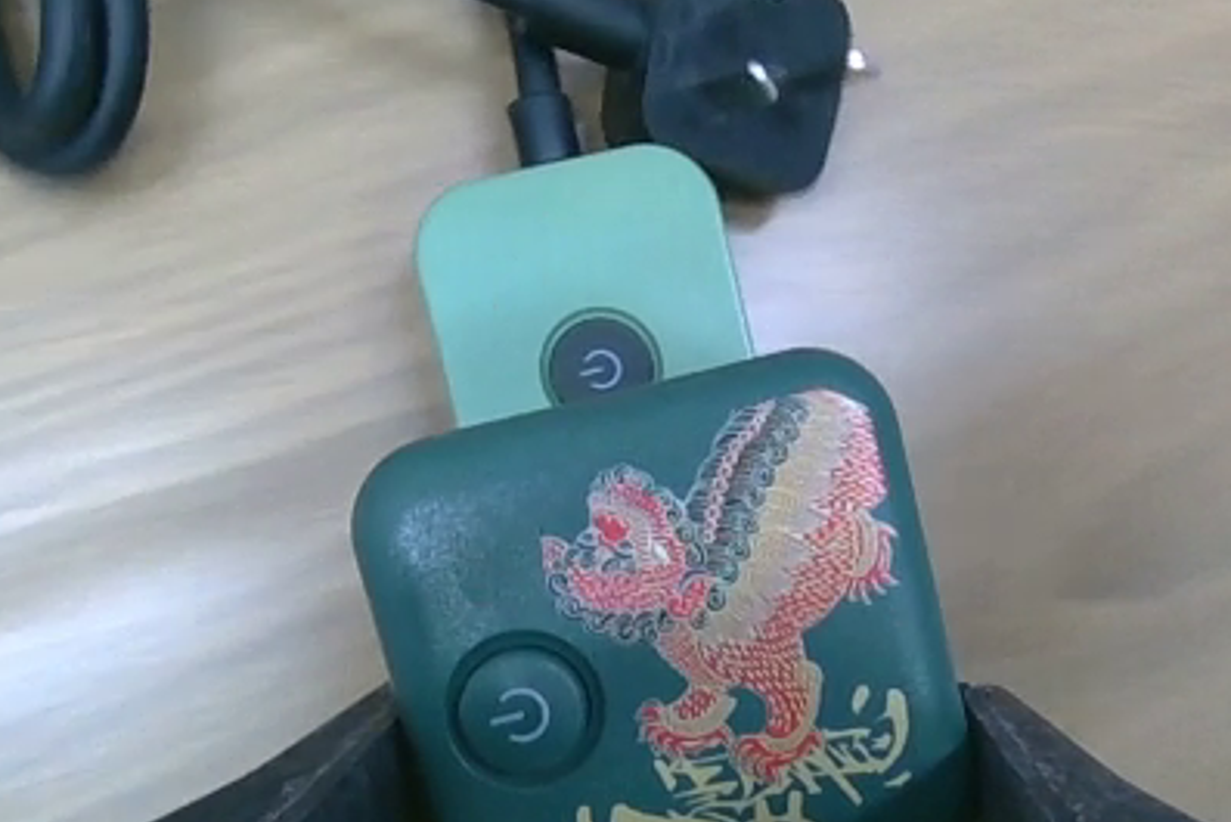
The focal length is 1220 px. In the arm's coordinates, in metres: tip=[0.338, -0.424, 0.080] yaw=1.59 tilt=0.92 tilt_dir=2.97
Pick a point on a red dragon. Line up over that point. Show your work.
Red dragon: pixel (724, 575)
Going straight down, the gripper lands at: (702, 708)
Gap right in the picture ≈ -0.004 m
Gap up in the picture ≈ 0.016 m
Picture right, in the arm's axes = (cos(yaw), sin(yaw)) = (cos(1.59), sin(1.59)) = (-0.019, 1.000)
Picture up, in the arm's axes = (-sin(yaw), cos(yaw)) = (-1.000, -0.019)
Move = gap right × picture right + gap up × picture up = -0.004 × (-0.019, 1.000) + 0.016 × (-1.000, -0.019) = (-0.016, -0.004) m
Goal = tip + move = (0.338, -0.424) + (-0.016, -0.004) = (0.322, -0.428) m
Distance to move = √((-0.016)² + (-0.004)²) = 0.016 m
Lined up before the move (within 0.02 m)? 0.016 < 0.02, so yes
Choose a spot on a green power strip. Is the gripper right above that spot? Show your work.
Green power strip: pixel (578, 277)
Going straight down, the gripper lands at: (702, 708)
Gap right in the picture ≈ -0.012 m
Gap up in the picture ≈ 0.059 m
Picture right, in the arm's axes = (cos(yaw), sin(yaw)) = (cos(1.59), sin(1.59)) = (-0.019, 1.000)
Picture up, in the arm's axes = (-sin(yaw), cos(yaw)) = (-1.000, -0.019)
Move = gap right × picture right + gap up × picture up = -0.012 × (-0.019, 1.000) + 0.059 × (-1.000, -0.019) = (-0.059, -0.013) m
Goal = tip + move = (0.338, -0.424) + (-0.059, -0.013) = (0.279, -0.437) m
Distance to move = √((-0.059)² + (-0.013)²) = 0.060 m
Lined up (within 0.02 m)? 0.060 ≥ 0.02, so no
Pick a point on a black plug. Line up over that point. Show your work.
Black plug: pixel (730, 60)
Going straight down, the gripper lands at: (702, 708)
Gap right in the picture ≈ 0.011 m
Gap up in the picture ≈ 0.094 m
Picture right, in the arm's axes = (cos(yaw), sin(yaw)) = (cos(1.59), sin(1.59)) = (-0.019, 1.000)
Picture up, in the arm's axes = (-sin(yaw), cos(yaw)) = (-1.000, -0.019)
Move = gap right × picture right + gap up × picture up = 0.011 × (-0.019, 1.000) + 0.094 × (-1.000, -0.019) = (-0.094, 0.009) m
Goal = tip + move = (0.338, -0.424) + (-0.094, 0.009) = (0.244, -0.415) m
Distance to move = √((-0.094)² + 0.009²) = 0.094 m
Lined up before the move (within 0.02 m)? 0.094 ≥ 0.02, so no
